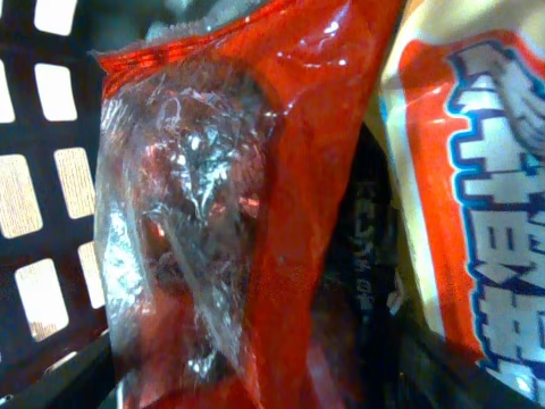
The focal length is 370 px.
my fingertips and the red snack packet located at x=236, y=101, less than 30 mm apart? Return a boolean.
False

